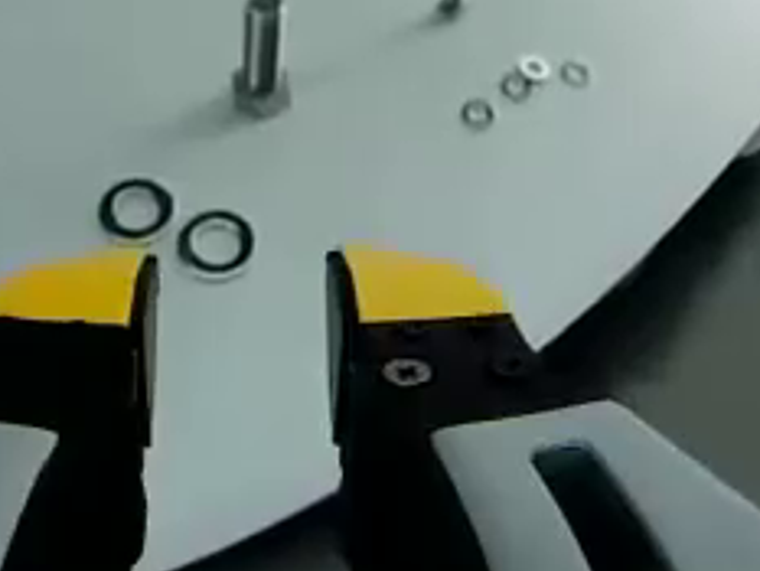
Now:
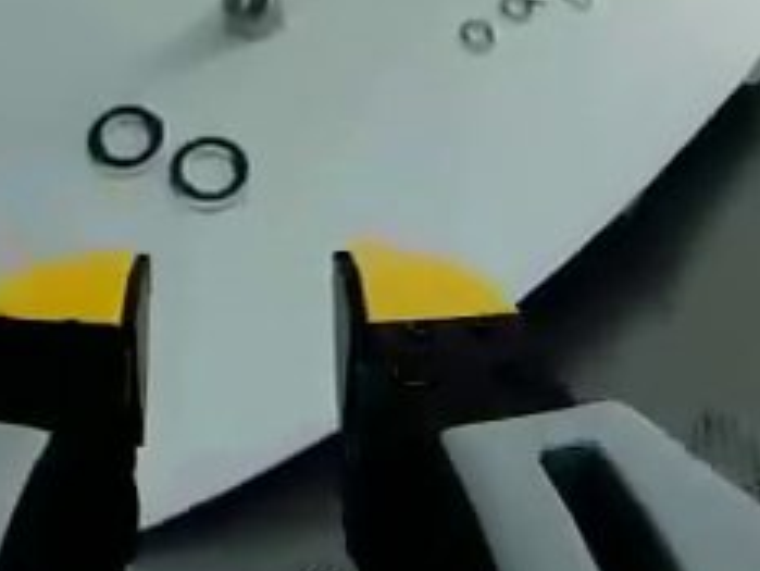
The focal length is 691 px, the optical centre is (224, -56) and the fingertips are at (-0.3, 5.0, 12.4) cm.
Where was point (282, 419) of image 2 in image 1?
[283, 477]
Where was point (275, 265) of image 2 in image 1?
[278, 333]
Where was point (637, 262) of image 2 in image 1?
[630, 338]
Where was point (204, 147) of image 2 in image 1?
[211, 220]
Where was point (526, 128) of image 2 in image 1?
[525, 204]
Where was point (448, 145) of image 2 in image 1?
[448, 220]
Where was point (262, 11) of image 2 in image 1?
[270, 91]
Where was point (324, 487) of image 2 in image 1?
[324, 543]
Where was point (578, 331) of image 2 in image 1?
[573, 382]
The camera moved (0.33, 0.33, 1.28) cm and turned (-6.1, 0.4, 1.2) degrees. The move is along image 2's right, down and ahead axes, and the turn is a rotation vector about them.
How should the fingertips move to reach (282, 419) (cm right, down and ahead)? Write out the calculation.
Same point in image 1: (283, 477)
Lens distortion: too large to triangulate
Estimated depth ≈ 21.8 cm
Right of the camera ≈ 2.2 cm
Down from the camera ≈ 18.1 cm
From the fingertips = (right, down, depth) − fingertips = (2.2, 18.1, 21.8) − (-0.3, 5.0, 12.4) = (2.5, 13.1, 9.4) cm
Between the fingers? no
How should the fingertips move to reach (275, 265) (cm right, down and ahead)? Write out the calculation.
Same point in image 1: (278, 333)
Lens distortion: too large to triangulate
Estimated depth ≈ 26.6 cm
Right of the camera ≈ 2.1 cm
Down from the camera ≈ 13.4 cm
From the fingertips = (right, down, depth) − fingertips = (2.1, 13.4, 26.6) − (-0.3, 5.0, 12.4) = (2.4, 8.4, 14.2) cm
Between the fingers? no
